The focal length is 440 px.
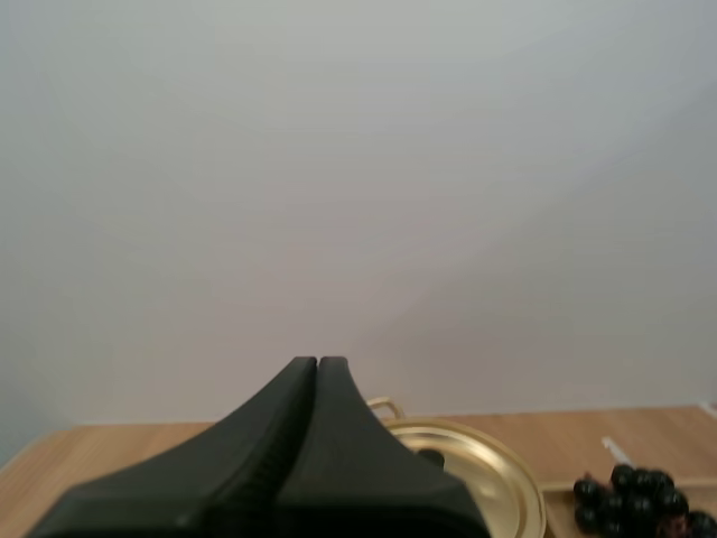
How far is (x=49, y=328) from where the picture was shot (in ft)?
1.629

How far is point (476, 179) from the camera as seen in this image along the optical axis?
47.9cm

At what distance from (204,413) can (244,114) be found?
354 millimetres

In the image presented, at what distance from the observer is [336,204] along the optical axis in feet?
1.571

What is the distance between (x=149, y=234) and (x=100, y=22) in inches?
8.42

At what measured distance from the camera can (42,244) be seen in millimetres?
474

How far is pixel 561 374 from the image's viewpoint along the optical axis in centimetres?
53.8

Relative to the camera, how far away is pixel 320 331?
513mm

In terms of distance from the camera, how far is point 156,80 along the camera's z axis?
0.441 metres

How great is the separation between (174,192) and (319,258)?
17.2 cm

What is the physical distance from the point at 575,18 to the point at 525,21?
0.052 meters

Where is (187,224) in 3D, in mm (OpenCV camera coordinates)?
(-196, -46, 477)

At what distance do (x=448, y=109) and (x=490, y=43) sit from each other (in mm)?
77

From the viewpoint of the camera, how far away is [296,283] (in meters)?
0.498

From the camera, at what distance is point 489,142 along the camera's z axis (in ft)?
1.541

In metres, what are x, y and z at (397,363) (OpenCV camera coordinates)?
(0.037, 0.118, 0.526)

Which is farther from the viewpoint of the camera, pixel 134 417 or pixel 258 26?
pixel 134 417

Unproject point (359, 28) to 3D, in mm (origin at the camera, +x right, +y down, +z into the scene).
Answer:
(-7, -240, 436)

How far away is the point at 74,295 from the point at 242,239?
20.3 centimetres
